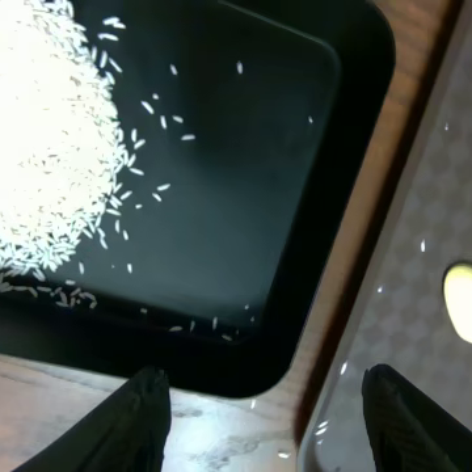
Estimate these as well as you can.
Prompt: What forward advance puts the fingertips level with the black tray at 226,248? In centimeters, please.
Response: 12.8 cm.

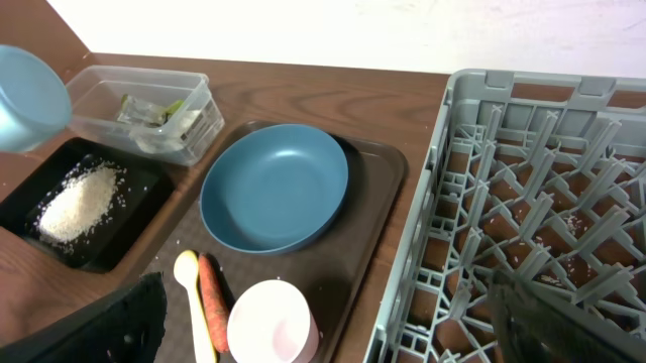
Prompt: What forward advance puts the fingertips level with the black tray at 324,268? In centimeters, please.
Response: 24.3 cm.

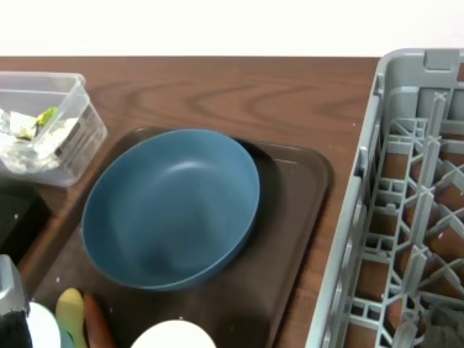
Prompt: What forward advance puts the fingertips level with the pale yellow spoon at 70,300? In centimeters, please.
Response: 28.0 cm.

